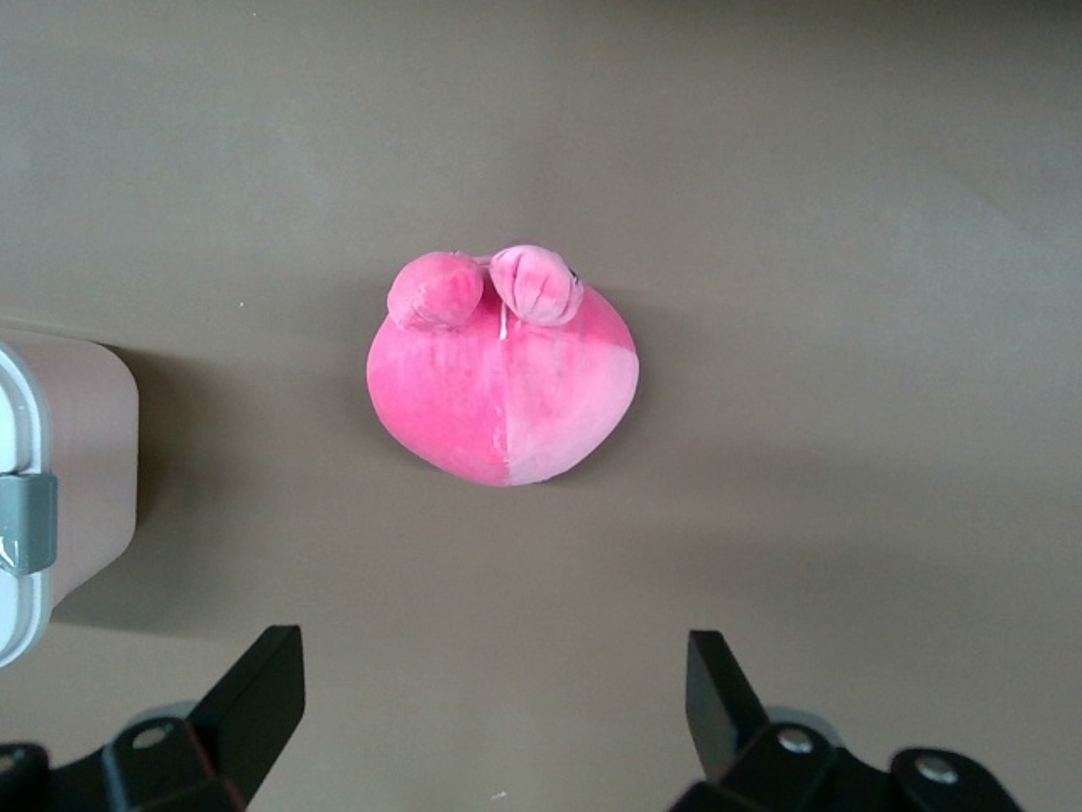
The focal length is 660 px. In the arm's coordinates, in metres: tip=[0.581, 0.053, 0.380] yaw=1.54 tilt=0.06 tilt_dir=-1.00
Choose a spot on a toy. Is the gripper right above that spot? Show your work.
Toy: at (504, 374)
Where the gripper would land: (543, 441)
Error right in the picture: about -0.022 m
Error up in the picture: about 0.045 m
Picture right, in the arm's axes = (cos(yaw), sin(yaw)) = (cos(1.54), sin(1.54)) = (0.031, 1.000)
Picture up, in the arm's axes = (-sin(yaw), cos(yaw)) = (-1.000, 0.031)
Move = error right * picture right + error up * picture up = -0.022 * (0.031, 1.000) + 0.045 * (-1.000, 0.031) = (-0.046, -0.021) m
New position = tip + move = (0.581, 0.053) + (-0.046, -0.021) = (0.535, 0.032) m
Length of the move = sqrt((-0.046)^2 + (-0.021)^2) = 0.051 m
Lined up (within 0.02 m)? 0.051 >= 0.02, so no
